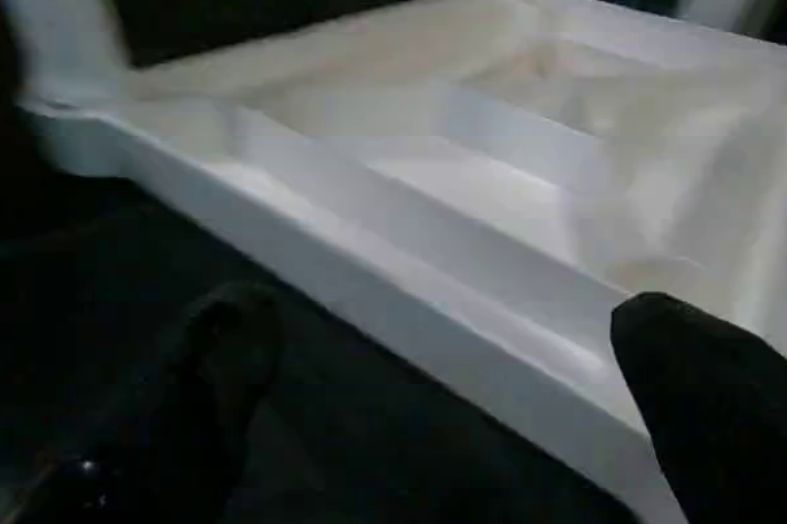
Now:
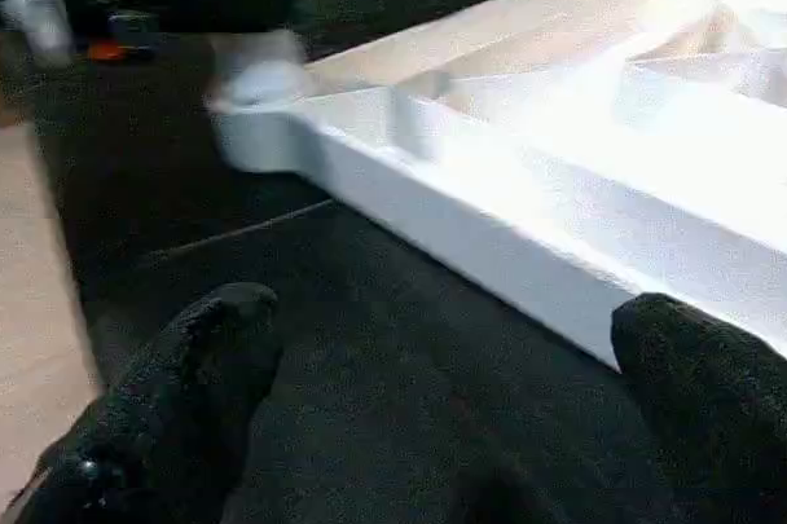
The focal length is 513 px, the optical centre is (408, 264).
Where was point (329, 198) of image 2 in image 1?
[159, 205]
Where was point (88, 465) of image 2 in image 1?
on the gripper
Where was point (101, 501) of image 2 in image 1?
on the gripper
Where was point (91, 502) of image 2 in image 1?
on the gripper
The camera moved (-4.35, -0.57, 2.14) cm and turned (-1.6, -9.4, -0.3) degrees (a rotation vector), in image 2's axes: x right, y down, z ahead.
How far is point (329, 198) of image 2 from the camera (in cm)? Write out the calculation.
Match in image 1: (159, 205)
Lens distortion: small
With the camera's turn undone = (159, 205) rotated by (1.6, 9.4, 0.3) degrees = (256, 193)
Disparity in x = 256 - 329 = -73 px
Pixels from centre = 256 - 408 = -152 px
Depth = (focal length × move right - pixels from centre × move ahead) / disparity = (513 × (-4.35) - (-152) × 2.14) / (-73) = (-2231.55 - (-325.28)) / (-73) = -1906.27 / (-73) = 26.1 cm
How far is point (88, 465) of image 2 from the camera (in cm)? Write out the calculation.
Match in image 1: it moves with the camera, so can't triangulate
Depth ≈ 6.4 cm
